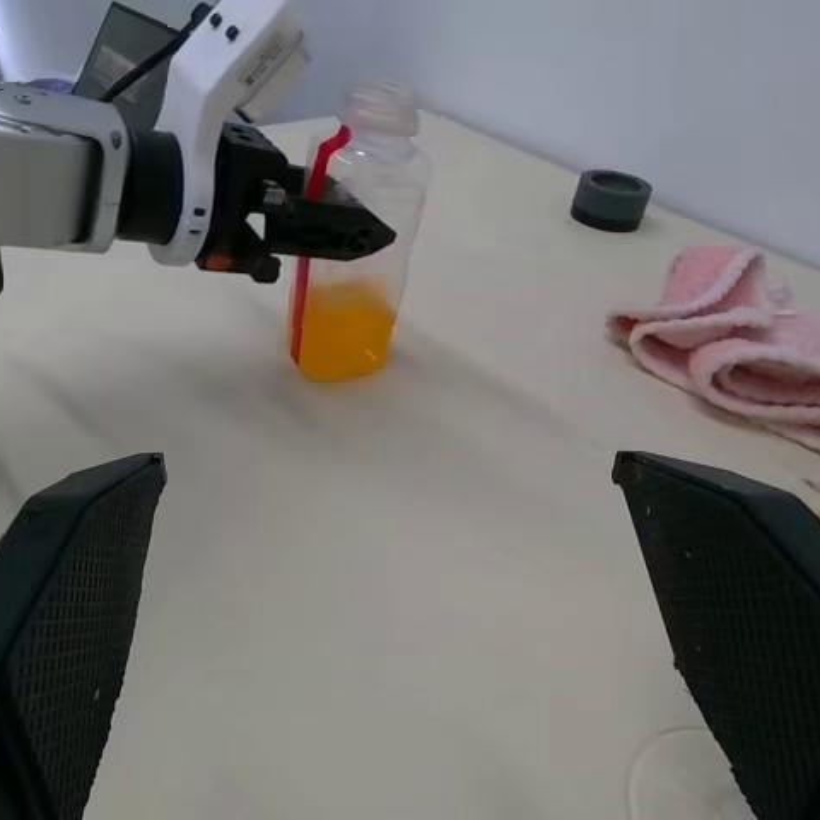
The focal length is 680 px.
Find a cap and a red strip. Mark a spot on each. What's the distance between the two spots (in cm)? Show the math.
Cap: at (610, 197), depth ≈ 59.2 cm
Red strip: at (315, 192), depth ≈ 32.7 cm
Gap across the image ≈ 26.9 cm
Depth gap = 59.2 - 32.7 = 26.5 cm
Straight-line distance = √(gap across the image² + depth gap²) = √(26.9² + 26.5²) = 37.8 cm
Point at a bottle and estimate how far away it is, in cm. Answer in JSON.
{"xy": [344, 303], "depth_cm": 36.8}
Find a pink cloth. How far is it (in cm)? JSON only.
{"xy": [725, 337], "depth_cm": 41.5}
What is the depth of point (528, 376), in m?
0.42
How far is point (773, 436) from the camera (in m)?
0.39
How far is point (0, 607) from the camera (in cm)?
6.1
